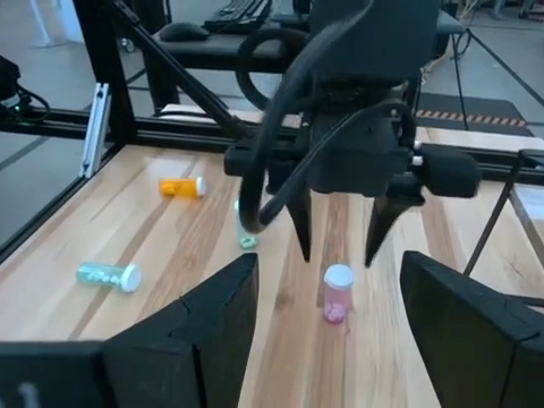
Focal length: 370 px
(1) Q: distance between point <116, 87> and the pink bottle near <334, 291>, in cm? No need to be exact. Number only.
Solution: 48
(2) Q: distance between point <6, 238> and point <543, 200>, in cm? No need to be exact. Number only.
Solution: 58
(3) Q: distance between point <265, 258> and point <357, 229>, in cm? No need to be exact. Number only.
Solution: 13
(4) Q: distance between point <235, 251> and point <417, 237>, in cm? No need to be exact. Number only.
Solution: 24
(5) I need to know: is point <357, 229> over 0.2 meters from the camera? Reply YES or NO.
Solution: YES
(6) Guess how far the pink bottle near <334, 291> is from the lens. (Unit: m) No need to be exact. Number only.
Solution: 0.34
